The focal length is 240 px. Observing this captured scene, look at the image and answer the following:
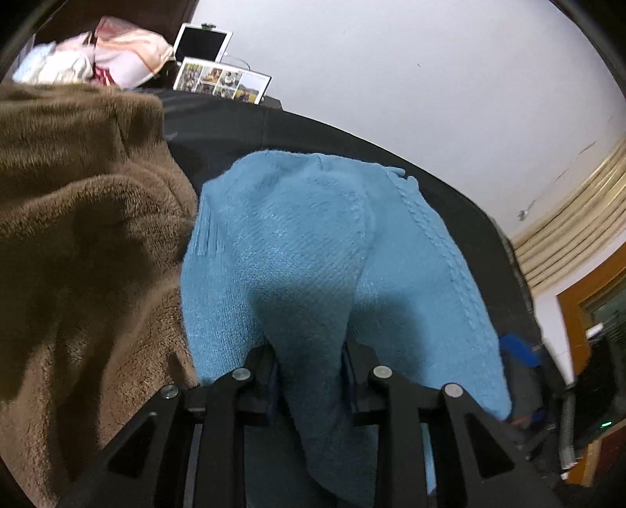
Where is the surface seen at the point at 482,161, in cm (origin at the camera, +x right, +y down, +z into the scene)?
(83.0, -53.6, 85.1)

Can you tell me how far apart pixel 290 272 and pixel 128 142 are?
0.501 feet

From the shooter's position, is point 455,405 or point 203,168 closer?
point 455,405

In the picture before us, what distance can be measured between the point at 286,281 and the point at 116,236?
3.98 inches

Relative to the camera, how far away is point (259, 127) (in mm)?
305

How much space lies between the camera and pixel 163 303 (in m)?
0.127

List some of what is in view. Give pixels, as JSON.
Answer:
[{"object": "tablet", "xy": [204, 41]}, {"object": "blue knit sweater", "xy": [313, 235]}, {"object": "brown fleece garment", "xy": [78, 235]}]

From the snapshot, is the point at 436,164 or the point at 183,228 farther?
the point at 436,164

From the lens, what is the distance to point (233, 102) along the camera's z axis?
0.315m

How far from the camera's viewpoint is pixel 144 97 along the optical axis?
0.380 ft

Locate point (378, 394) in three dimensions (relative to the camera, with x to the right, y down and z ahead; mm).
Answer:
(24, 40, 73)

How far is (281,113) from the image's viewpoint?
35.4cm

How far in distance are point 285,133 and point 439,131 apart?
2.838 ft

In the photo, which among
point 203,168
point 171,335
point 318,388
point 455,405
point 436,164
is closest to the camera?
point 455,405

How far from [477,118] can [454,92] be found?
0.159 metres

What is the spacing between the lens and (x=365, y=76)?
690mm

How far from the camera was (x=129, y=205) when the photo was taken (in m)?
0.107

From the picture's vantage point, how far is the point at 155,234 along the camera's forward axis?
12.9cm
